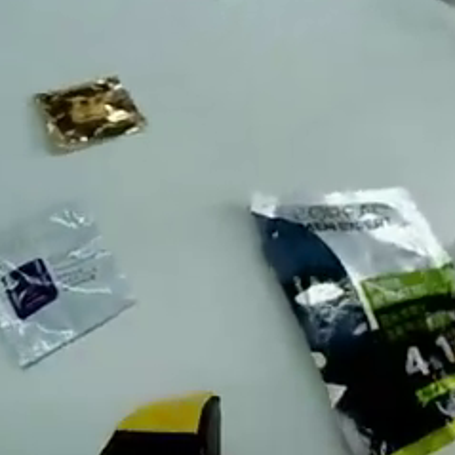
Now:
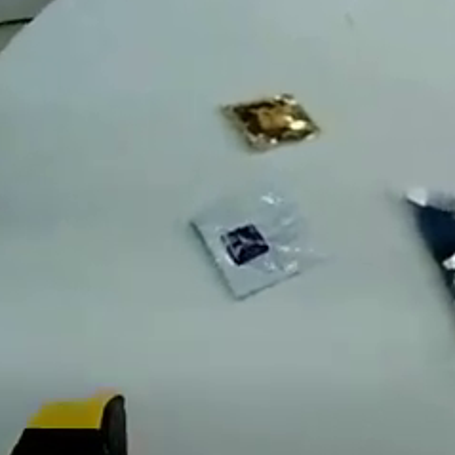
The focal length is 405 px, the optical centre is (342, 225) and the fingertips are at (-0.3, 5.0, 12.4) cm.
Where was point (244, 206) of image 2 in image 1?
[32, 232]
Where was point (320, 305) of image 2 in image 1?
[125, 372]
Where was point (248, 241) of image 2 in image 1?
[34, 283]
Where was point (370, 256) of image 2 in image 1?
[195, 294]
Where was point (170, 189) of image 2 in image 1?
out of view
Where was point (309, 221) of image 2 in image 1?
[115, 249]
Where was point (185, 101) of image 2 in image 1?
out of view
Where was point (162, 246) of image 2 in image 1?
out of view
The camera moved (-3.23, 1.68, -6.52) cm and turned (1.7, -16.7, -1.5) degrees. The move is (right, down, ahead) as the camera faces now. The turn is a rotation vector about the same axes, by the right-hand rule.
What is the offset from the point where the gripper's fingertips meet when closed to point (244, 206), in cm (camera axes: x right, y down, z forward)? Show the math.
Same point in image 1: (32, 232)
Lens distortion: too large to triangulate
Depth by eye ≈ 24.9 cm
Right of the camera = (x - centre x) * depth / focal length = (244 - 342) * 24.9 / 405 = -6.0 cm
Down from the camera = (y - centre y) * depth / focal length = (206 - 225) * 24.9 / 405 = -1.2 cm
Offset = (right, down, depth) - fingertips = (-6.0, -1.2, 24.9) - (-0.3, 5.0, 12.4) = (-5.7, -6.2, 12.5) cm
Would the fingertips close on that exact spot? no
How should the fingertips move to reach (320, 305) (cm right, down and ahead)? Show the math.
Same point in image 1: (125, 372)
Lens distortion: too large to triangulate
Depth by eye ≈ 21.8 cm
Right of the camera = (x - centre x) * depth / focal length = (320 - 342) * 21.8 / 405 = -1.2 cm
Down from the camera = (y - centre y) * depth / focal length = (305 - 225) * 21.8 / 405 = 4.3 cm
Offset = (right, down, depth) - fingertips = (-1.2, 4.3, 21.8) - (-0.3, 5.0, 12.4) = (-0.9, -0.7, 9.4) cm
Would the fingertips close on that exact spot? no
